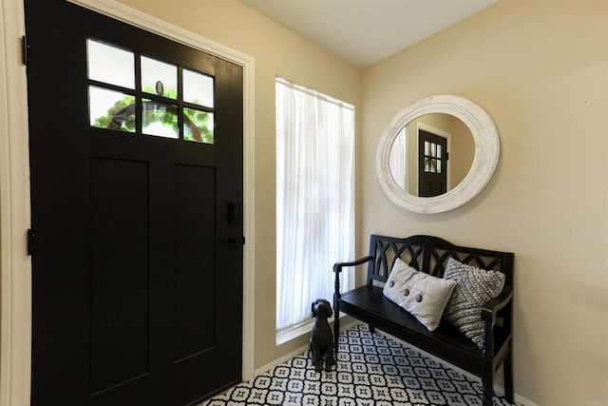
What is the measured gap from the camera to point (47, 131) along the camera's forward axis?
1.08 meters

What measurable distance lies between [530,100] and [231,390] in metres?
2.60

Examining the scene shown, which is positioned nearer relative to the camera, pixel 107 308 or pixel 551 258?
pixel 107 308

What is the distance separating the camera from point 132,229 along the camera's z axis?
4.25 ft

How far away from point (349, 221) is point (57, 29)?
7.33ft

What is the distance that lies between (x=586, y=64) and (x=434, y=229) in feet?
4.06

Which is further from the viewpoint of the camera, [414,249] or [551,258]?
[414,249]

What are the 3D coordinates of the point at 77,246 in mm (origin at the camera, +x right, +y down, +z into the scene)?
(-1040, 201, 1152)

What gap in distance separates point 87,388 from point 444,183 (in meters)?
2.44

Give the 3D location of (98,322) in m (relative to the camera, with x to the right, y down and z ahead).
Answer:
(-1.00, 0.58, 1.22)

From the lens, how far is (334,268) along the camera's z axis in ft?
6.53

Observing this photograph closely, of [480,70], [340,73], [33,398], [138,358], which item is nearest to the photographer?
[33,398]

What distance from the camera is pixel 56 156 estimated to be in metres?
1.10

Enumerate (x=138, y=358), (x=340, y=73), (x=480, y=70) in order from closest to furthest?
(x=138, y=358), (x=480, y=70), (x=340, y=73)

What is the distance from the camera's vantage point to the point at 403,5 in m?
1.66

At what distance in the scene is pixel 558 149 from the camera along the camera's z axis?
1.43 meters

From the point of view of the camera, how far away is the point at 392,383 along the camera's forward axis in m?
1.70

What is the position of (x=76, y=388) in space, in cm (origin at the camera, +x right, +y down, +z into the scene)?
(-106, 86, 117)

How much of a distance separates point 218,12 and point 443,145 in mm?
1788

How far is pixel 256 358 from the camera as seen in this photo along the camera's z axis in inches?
69.9

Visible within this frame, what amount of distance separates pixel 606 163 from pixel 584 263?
1.77 ft

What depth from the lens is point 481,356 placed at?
4.18 feet
